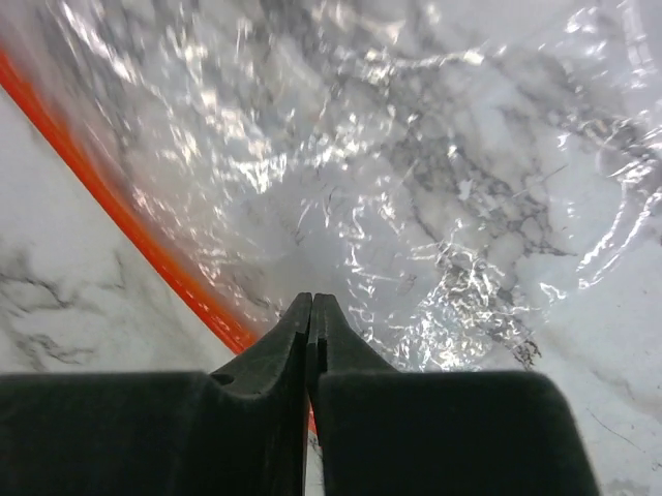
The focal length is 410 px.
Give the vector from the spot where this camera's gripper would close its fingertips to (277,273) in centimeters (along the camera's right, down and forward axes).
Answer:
(-1.8, -0.8, 3.3)

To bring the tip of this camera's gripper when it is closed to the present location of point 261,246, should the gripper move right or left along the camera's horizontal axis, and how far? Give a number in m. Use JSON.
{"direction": "left", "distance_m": 0.025}

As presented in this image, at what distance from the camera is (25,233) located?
0.18m

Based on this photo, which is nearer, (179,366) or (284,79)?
(284,79)

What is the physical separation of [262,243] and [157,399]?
0.15 meters

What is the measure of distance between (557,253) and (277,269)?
12.5cm

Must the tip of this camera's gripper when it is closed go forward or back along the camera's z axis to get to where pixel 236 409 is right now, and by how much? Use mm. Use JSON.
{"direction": "back", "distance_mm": 108}

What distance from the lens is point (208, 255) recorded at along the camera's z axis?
0.595 ft

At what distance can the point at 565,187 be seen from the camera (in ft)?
0.58

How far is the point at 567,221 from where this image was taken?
0.18m

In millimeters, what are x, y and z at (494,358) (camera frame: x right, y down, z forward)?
(75, 50, 189)

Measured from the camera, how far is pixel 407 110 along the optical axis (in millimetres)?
171

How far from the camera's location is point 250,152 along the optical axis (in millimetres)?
174

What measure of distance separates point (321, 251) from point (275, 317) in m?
0.04

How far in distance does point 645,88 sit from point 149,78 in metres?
0.21

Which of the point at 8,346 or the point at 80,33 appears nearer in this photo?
the point at 80,33

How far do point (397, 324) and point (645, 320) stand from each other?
11.5 centimetres

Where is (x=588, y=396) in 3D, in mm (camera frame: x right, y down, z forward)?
(121, 70, 192)

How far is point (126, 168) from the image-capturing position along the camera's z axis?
0.17 meters

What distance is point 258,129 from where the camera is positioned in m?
0.17

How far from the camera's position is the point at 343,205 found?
177mm

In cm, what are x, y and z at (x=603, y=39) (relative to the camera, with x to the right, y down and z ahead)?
(11.2, -8.7, 16.6)

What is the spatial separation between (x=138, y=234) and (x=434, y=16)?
0.513 feet

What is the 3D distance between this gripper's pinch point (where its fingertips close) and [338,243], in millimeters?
39
